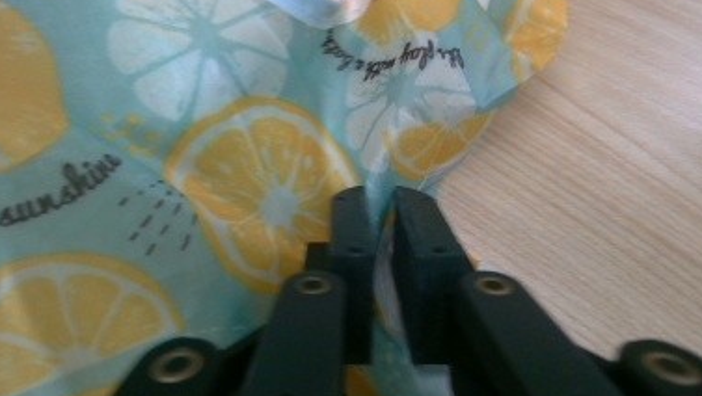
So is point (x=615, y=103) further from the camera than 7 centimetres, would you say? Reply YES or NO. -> YES
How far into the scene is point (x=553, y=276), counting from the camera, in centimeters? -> Approx. 11.4 centimetres
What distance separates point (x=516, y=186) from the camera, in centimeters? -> Approx. 12.1 centimetres
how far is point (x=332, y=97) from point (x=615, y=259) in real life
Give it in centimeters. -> Approx. 9.2 centimetres
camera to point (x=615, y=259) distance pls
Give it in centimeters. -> Approx. 11.6 centimetres
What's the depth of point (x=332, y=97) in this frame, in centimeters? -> Approx. 11.0 centimetres
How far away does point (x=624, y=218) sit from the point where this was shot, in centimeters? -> Approx. 11.9 centimetres
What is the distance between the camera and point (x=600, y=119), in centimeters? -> Approx. 12.8 centimetres
